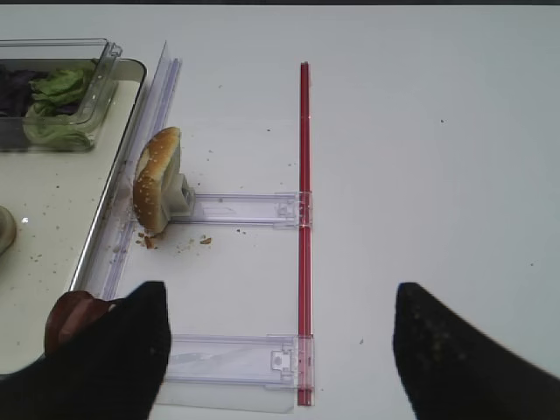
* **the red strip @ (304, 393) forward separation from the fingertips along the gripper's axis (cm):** 14
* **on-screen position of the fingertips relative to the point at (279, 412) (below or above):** above
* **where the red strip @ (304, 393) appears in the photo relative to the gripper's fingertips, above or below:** below
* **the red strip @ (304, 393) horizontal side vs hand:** right
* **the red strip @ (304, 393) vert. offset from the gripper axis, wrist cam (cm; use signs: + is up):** -17
